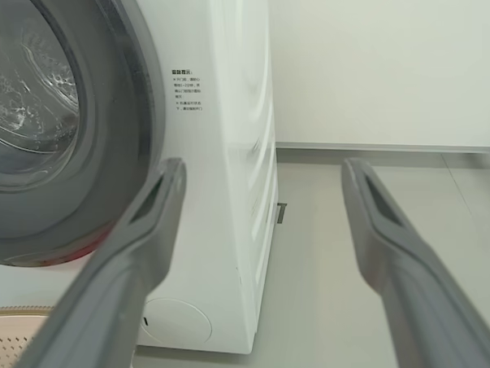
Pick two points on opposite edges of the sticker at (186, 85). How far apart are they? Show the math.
Physical size: about 4.3 cm
Endpoints: (185, 69), (188, 111)
Size in pixels = sqrt((188 - 185)^2 + (111 - 69)^2) = 42 px
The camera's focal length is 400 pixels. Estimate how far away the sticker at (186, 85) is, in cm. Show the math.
Distance = focal length * physical size / size in pixels = 400 * 4.3 / 42 = 41.0 cm
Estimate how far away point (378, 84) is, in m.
0.991
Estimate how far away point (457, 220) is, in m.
0.877
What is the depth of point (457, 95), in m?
0.964
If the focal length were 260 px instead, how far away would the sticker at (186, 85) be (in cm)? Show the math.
Distance = focal length * physical size / size in pixels = 260 * 4.3 / 42 = 26.6 cm
